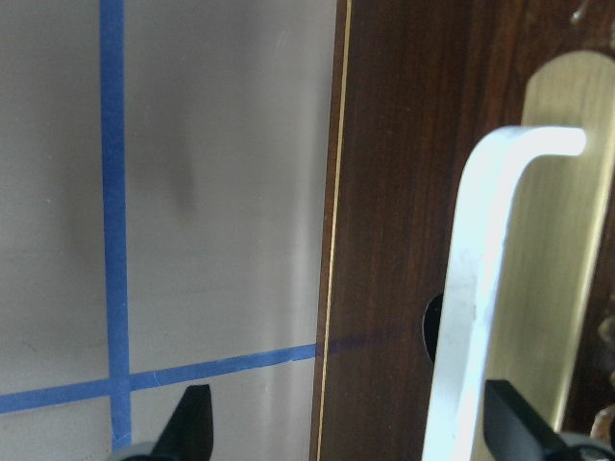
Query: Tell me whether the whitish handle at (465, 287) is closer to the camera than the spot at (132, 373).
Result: yes
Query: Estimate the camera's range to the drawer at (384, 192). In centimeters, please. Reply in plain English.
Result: The drawer at (384, 192) lies at roughly 21.8 cm from the camera.
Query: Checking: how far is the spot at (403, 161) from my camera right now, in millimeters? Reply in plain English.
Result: The spot at (403, 161) has a depth from the camera of 204 mm.
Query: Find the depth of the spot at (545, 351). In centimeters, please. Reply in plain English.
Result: The spot at (545, 351) sits 13.3 cm from the camera.
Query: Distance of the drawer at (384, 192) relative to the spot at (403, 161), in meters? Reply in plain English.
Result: The spot at (403, 161) and the drawer at (384, 192) are 0.020 m apart.
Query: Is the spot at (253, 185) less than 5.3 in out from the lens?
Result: no
